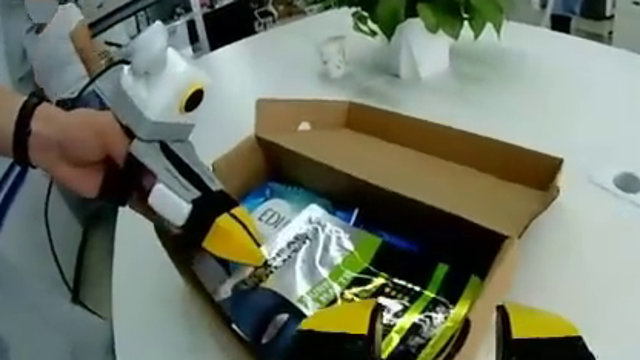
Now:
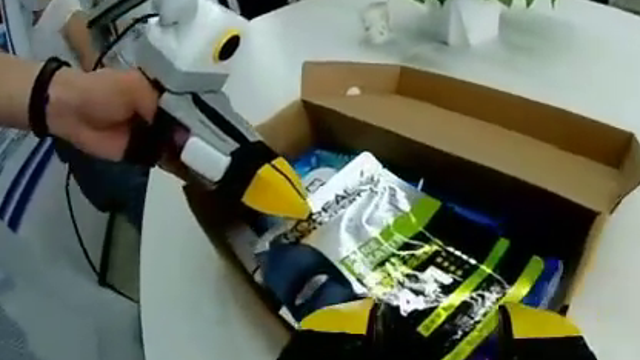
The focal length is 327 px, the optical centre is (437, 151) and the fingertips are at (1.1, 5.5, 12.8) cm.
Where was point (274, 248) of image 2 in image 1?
[236, 294]
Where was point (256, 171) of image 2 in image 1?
[215, 219]
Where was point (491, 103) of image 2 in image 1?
[434, 137]
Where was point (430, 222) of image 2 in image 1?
[374, 258]
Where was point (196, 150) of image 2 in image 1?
[161, 195]
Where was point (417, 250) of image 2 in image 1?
[366, 284]
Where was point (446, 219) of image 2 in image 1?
[389, 253]
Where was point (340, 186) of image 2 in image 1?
[291, 234]
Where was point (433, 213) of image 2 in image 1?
[375, 249]
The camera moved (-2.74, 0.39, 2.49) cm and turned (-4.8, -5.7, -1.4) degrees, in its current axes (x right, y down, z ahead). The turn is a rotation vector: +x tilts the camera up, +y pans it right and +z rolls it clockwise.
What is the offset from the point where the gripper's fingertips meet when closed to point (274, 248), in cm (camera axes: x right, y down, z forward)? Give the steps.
Same point in image 1: (236, 294)
Lens distortion: too large to triangulate
Depth: about 19.3 cm
Right of the camera: about -11.0 cm
Down from the camera: about 6.5 cm
From the fingertips = (right, down, depth) - fingertips = (-11.0, 6.5, 19.3) - (1.1, 5.5, 12.8) = (-12.1, 1.0, 6.5) cm
Would closing now pinch that exact spot? no
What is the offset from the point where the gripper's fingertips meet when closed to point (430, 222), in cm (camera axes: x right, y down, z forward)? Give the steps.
Same point in image 1: (374, 258)
Lens distortion: too large to triangulate
Depth: about 19.9 cm
Right of the camera = (x - centre x) * depth / focal length = (430 - 437) * 19.9 / 327 = -0.4 cm
Down from the camera = (y - centre y) * depth / focal length = (222 - 151) * 19.9 / 327 = 4.3 cm
From the fingertips = (right, down, depth) - fingertips = (-0.4, 4.3, 19.9) - (1.1, 5.5, 12.8) = (-1.5, -1.2, 7.1) cm
Would closing now pinch that exact spot? no
